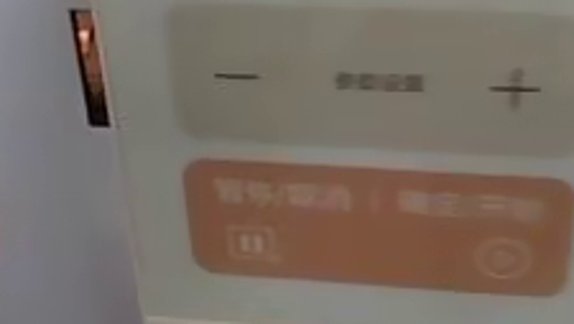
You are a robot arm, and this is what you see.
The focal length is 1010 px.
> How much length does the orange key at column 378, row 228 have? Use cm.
Somewhere around 6 cm.
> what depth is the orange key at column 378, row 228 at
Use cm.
It's about 15 cm away.
